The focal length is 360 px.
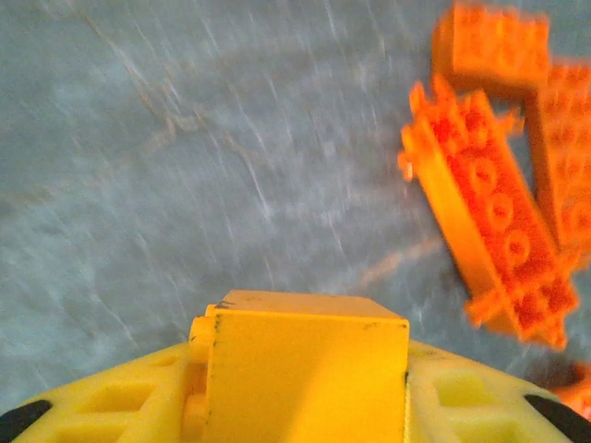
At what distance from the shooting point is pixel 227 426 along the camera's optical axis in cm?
6.6

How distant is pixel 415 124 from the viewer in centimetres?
15.1

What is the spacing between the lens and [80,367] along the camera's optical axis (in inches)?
5.20

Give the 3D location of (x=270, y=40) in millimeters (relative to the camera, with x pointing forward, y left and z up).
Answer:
(164, 9, 83)

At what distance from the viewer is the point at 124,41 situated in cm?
15.2

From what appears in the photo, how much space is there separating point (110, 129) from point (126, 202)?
0.031 m

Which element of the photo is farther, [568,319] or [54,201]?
[568,319]

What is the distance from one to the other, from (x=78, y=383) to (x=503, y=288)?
146 mm

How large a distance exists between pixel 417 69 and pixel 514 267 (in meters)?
0.102

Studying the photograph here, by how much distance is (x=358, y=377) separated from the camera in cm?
6.8

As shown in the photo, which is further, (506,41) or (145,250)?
(506,41)

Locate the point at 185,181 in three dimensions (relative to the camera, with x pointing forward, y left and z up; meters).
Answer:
(0.148, 0.043, 0.017)

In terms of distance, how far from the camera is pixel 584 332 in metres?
0.170

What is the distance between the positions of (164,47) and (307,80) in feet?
0.207

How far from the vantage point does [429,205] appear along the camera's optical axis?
166mm

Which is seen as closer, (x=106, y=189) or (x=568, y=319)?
(x=106, y=189)

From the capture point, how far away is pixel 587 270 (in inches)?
6.92
